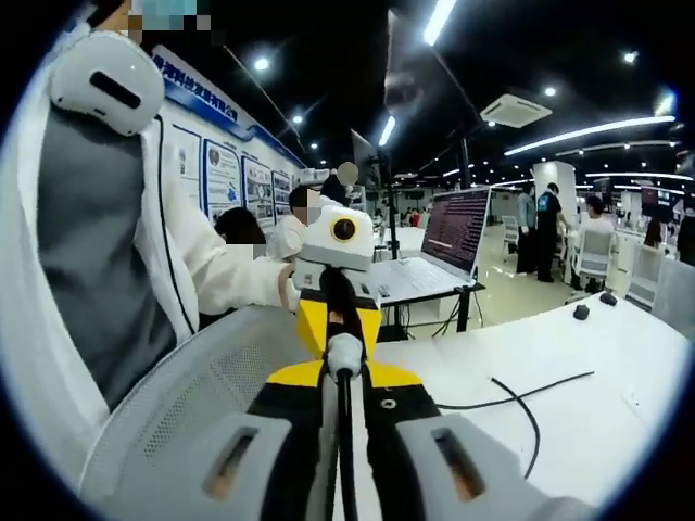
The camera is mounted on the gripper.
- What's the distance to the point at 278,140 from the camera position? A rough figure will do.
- about 311 centimeters
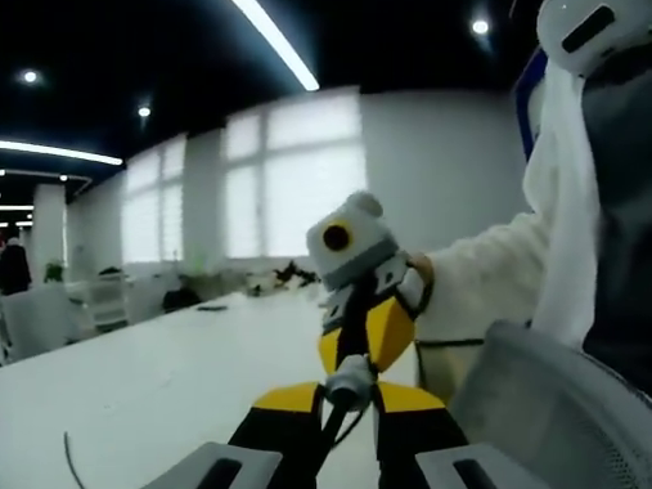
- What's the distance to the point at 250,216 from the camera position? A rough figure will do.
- about 280 centimeters
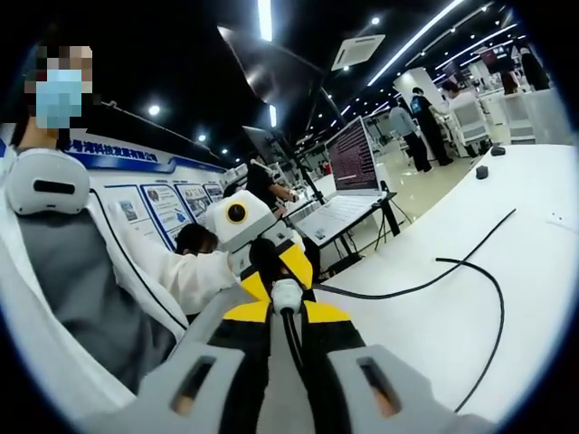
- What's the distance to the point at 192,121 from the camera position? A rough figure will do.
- about 245 centimeters
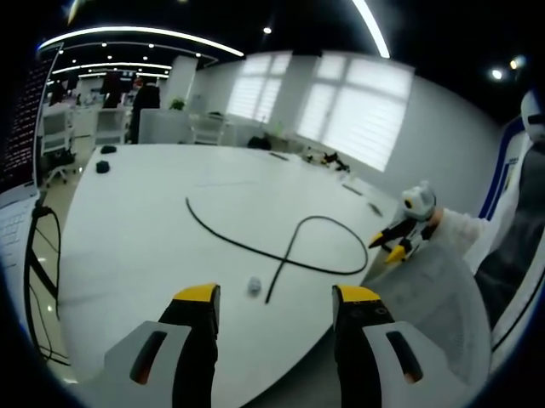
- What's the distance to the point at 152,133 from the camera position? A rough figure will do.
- about 101 centimeters
